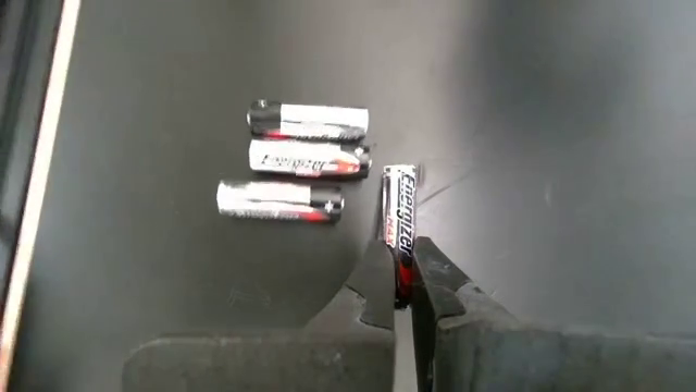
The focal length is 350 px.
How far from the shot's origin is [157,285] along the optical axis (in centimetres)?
14.1

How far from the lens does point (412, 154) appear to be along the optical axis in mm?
160

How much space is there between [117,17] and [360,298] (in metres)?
0.17

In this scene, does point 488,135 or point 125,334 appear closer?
point 125,334

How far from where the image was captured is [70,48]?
148 millimetres

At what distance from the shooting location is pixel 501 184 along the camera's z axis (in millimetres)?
164

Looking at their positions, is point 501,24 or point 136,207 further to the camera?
point 501,24

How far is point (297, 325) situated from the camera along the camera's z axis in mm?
145

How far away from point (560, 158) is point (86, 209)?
0.21 meters

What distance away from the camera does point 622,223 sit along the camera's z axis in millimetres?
168

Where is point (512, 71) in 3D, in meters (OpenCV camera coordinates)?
(0.079, -0.062, 0.172)

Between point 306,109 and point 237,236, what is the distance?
0.06 meters

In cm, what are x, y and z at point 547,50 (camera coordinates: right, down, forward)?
(9.8, -7.4, 17.6)

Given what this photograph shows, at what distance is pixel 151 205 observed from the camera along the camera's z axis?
0.474 ft

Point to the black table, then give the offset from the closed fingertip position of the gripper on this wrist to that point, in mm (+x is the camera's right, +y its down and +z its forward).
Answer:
(566, 142), offset (94, -46, 62)

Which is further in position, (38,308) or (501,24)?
(501,24)

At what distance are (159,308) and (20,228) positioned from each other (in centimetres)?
6.3

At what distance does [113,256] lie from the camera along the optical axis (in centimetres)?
14.1
